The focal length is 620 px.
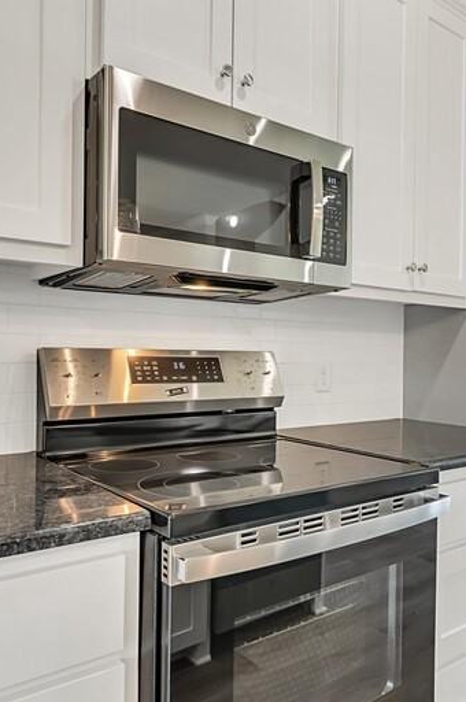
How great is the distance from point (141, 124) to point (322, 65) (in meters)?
0.72

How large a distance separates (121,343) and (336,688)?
3.34 feet

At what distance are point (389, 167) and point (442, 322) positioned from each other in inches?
28.2

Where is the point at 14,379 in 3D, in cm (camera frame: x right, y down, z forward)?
(-56, 7, 156)

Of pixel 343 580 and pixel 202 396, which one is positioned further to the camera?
pixel 202 396

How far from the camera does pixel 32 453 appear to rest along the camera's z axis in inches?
61.8

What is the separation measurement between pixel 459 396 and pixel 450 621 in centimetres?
93

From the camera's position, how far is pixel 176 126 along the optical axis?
1.42m

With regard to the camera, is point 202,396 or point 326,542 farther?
point 202,396

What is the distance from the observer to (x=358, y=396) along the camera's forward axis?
2425 mm

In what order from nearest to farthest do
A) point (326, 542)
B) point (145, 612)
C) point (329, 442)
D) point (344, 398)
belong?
1. point (145, 612)
2. point (326, 542)
3. point (329, 442)
4. point (344, 398)

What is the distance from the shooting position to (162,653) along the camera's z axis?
1.05 meters

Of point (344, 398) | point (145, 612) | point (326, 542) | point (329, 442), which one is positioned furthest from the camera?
point (344, 398)

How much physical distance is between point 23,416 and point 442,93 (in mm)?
1772

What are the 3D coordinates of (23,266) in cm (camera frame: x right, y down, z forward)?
(-51, -20, 151)

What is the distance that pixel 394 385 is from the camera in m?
2.58

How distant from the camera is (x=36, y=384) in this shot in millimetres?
1594

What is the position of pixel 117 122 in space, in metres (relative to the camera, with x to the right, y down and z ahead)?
(-0.24, -0.48, 1.31)

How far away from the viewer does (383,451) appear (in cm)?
174

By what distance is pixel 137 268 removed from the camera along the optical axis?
1373 mm

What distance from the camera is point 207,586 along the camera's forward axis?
109 centimetres

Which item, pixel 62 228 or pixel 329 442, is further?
pixel 329 442

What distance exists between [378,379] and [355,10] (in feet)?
4.25
